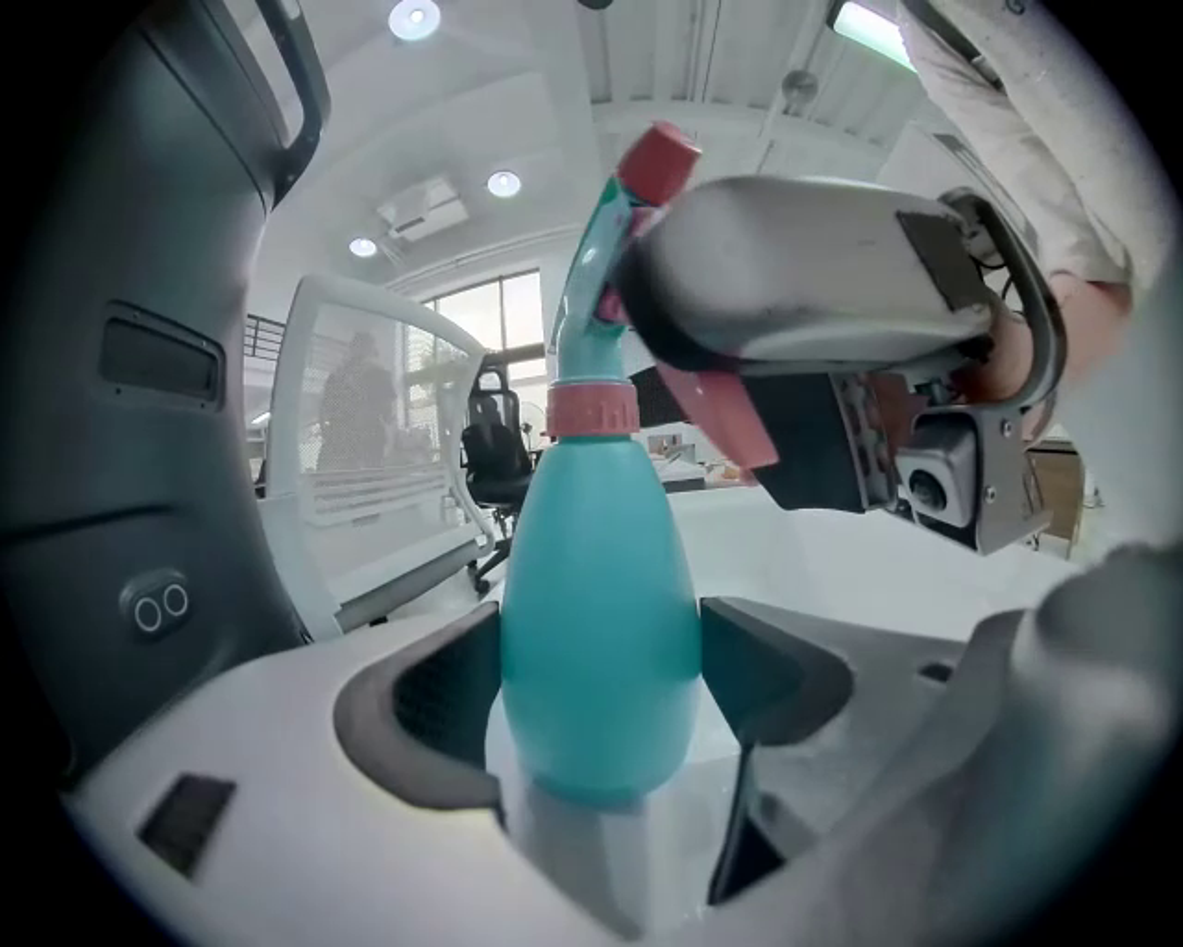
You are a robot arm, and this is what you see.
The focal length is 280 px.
1. Measure how far the teal spray bottle seen at 603,627 and the pink collar seen at 596,411 are from each other. [millimetres]
Looks like 72mm.
2. What's the actual width across the pink collar seen at 596,411 in millimetres?
About 19mm, judging by the image.
3. How long does the pink collar seen at 596,411 measure from end to end in millimetres?
32mm, roughly.
